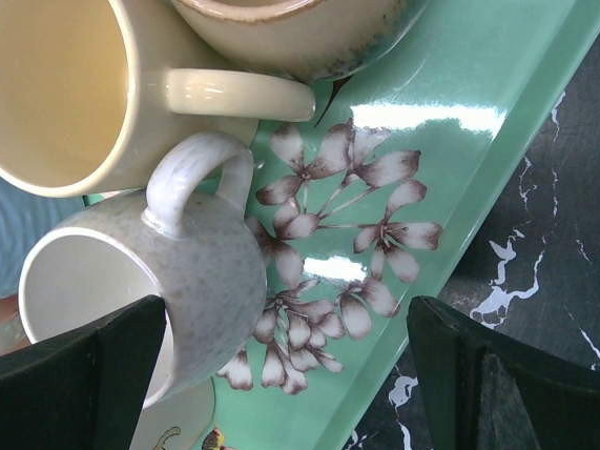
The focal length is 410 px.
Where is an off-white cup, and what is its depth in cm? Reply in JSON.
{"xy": [89, 86], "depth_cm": 19.5}
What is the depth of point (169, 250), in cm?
15.3
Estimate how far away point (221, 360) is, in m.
0.177
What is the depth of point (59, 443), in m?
0.082
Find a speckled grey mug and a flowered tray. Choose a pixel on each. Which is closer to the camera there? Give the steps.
Speckled grey mug: at (173, 242), depth ≈ 15.6 cm
Flowered tray: at (374, 193), depth ≈ 20.5 cm
Comparison: 15.6 < 20.5
Closer: speckled grey mug
